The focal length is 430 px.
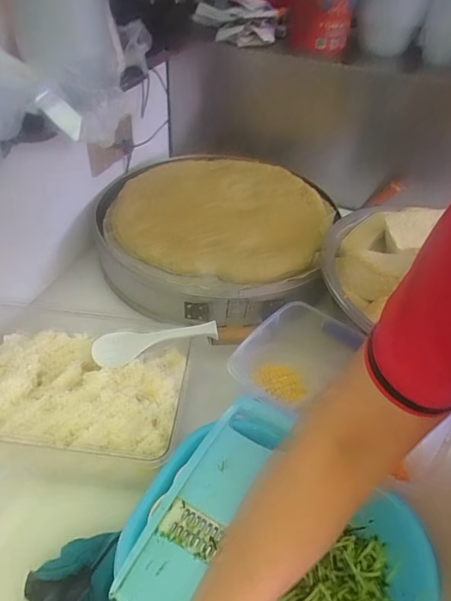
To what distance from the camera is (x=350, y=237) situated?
2.756 feet

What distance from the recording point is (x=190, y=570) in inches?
16.90

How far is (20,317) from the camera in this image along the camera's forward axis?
704mm

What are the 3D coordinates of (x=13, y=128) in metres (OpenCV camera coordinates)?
(-0.290, -0.235, 0.585)

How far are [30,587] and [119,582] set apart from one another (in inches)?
5.78

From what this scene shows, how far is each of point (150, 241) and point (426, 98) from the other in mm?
751

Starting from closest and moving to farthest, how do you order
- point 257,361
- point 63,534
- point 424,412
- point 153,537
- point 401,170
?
1. point 424,412
2. point 153,537
3. point 63,534
4. point 257,361
5. point 401,170

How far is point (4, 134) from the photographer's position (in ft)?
1.904

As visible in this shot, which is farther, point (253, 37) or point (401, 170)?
point (401, 170)

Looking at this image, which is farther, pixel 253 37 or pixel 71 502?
pixel 253 37

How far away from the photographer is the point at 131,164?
3.317 feet

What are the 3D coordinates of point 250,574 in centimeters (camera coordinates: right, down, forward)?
(2.0, 21.6, 33.8)

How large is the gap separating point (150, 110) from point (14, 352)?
628mm

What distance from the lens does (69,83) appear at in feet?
1.982

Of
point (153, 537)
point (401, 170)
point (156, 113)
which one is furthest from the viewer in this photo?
point (401, 170)

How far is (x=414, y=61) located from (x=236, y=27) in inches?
16.42

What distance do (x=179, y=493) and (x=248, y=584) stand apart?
15.8cm

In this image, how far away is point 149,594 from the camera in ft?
1.364

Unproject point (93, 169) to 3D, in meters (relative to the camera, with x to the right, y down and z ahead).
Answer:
(-0.263, -0.262, 0.854)

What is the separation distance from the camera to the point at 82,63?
2.245 feet

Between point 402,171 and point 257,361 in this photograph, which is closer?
point 257,361

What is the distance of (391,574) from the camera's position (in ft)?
1.624

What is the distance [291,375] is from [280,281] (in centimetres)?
16.8
